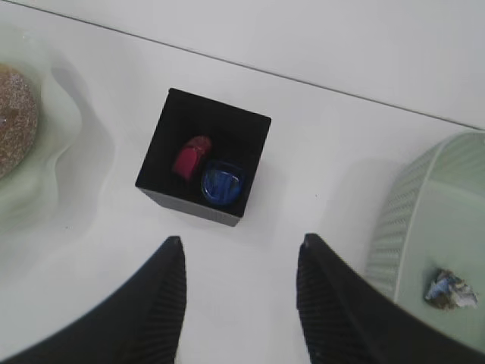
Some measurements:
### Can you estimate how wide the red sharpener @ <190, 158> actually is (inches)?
Something like 0.7 in.

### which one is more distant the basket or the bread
I'd go with the bread.

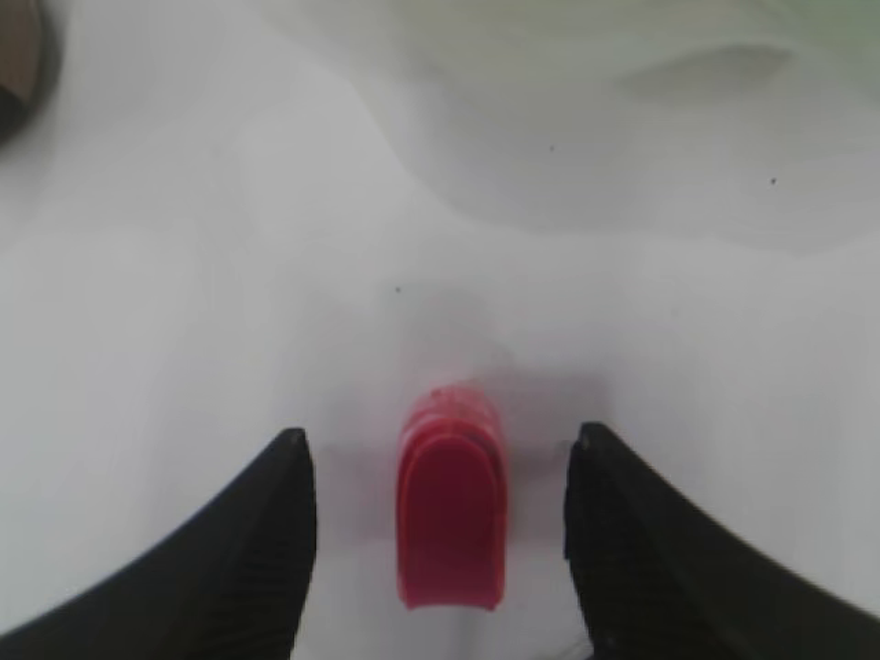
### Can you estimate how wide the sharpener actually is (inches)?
Something like 0.8 in.

